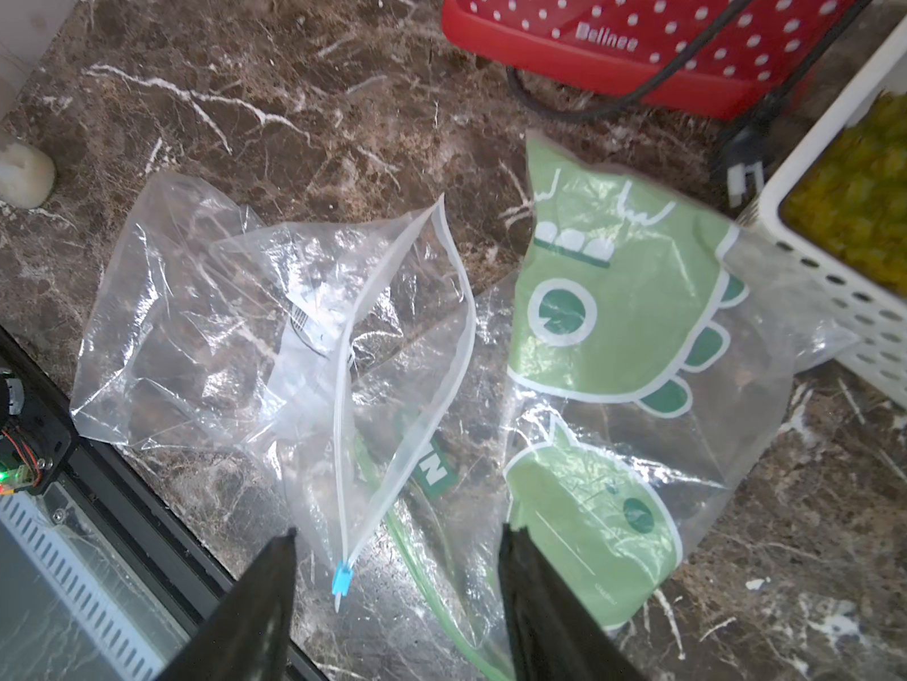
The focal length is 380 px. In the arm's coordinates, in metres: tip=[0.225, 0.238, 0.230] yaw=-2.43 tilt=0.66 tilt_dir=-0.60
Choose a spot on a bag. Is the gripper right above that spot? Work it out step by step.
Bag: at (246, 322)
Spot straight below the gripper: (451, 455)
Gap right in the image ≈ -0.191 m
Gap up in the image ≈ 0.108 m
Image right, in the arm's axes = (cos(yaw), sin(yaw)) = (cos(-2.43), sin(-2.43)) = (-0.757, -0.653)
Image up, in the arm's axes = (-sin(yaw), cos(yaw)) = (0.653, -0.757)
Move = gap right * image right + gap up * image up = -0.191 * (-0.757, -0.653) + 0.108 * (0.653, -0.757) = (0.215, 0.043) m
Target = tip + move = (0.225, 0.238) + (0.215, 0.043) = (0.440, 0.281) m
Distance to move = sqrt(0.215^2 + 0.043^2) = 0.219 m
Lined up (within 0.02 m)? 0.219 >= 0.02, so no
